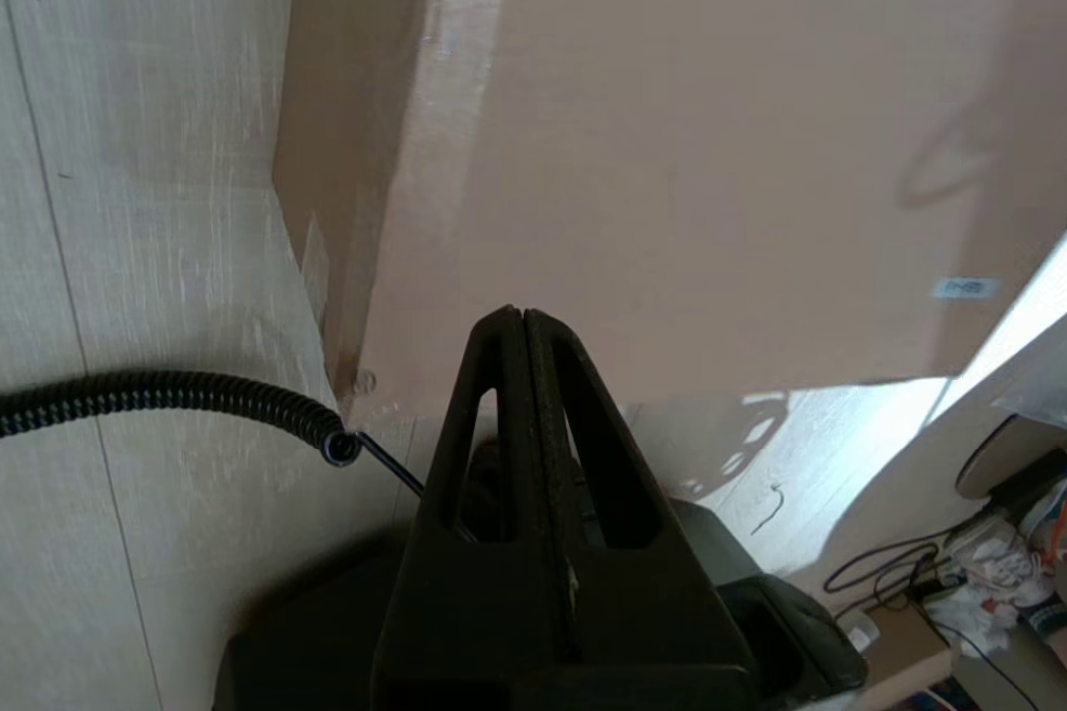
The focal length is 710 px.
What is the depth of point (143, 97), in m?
0.302
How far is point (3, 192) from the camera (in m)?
0.309
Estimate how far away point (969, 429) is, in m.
0.820
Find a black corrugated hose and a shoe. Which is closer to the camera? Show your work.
Black corrugated hose: at (144, 390), depth ~ 38.3 cm
Shoe: at (996, 557), depth ~ 108.4 cm
Compare the depths: 38.3 < 108.4
Closer to the camera: black corrugated hose
